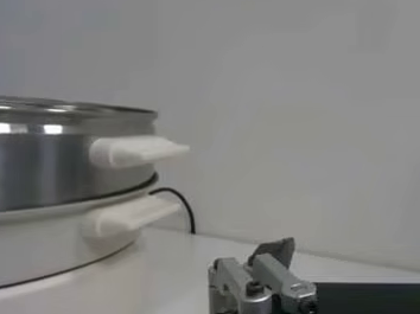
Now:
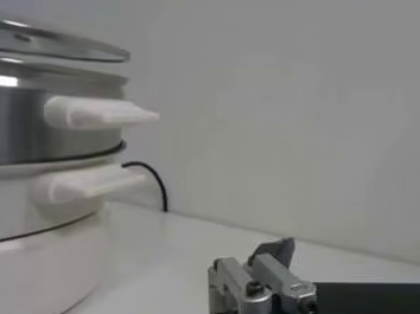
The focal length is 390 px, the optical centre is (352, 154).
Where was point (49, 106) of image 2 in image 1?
[93, 148]
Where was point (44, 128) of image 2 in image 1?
[90, 169]
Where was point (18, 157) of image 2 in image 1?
[65, 197]
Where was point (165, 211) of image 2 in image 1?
[193, 233]
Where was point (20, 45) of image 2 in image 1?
[65, 95]
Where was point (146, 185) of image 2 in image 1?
[178, 211]
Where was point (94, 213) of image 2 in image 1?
[133, 242]
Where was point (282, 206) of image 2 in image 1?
[305, 223]
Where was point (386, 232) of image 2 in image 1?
[408, 245]
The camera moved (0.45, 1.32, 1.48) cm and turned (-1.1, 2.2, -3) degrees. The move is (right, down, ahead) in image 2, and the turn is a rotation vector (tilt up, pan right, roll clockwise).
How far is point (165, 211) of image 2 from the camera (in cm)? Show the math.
Match in image 1: (193, 233)
Lens distortion: small
Without the rotation = (193, 233) rotated by (1.1, -2.2, 3) degrees = (172, 218)
Disparity in x = 172 − 165 = 7 px, too small to triangulate
Estimated depth ≈ 65.8 cm
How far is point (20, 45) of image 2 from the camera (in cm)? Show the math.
Match in image 1: (65, 95)
Lens distortion: small
Without the rotation = (65, 95) rotated by (1.1, -2.2, 3) degrees = (44, 70)
Disparity in y = 70 − 45 = 25 px
Pixels from centre = 70 − 154 = -84 px
Depth = (focal length × move down − pixels from centre × move ahead) / disparity = (390 × 1.32 − (-84) × 1.48) / 25 = (514.8 − (-124.32)) / 25 = 639.12 / 25 = 25.6 cm
